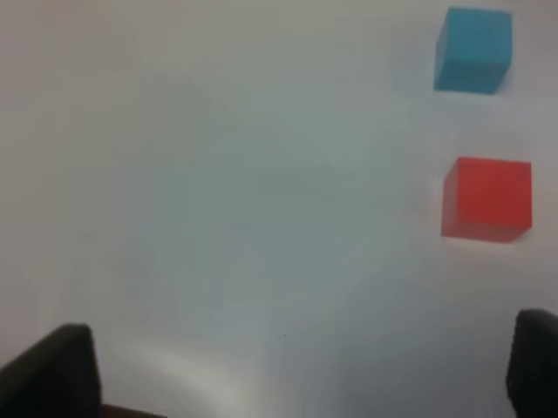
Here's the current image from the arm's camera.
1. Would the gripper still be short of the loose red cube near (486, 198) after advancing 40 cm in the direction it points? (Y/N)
N
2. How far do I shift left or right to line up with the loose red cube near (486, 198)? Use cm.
Right: 12.0 cm
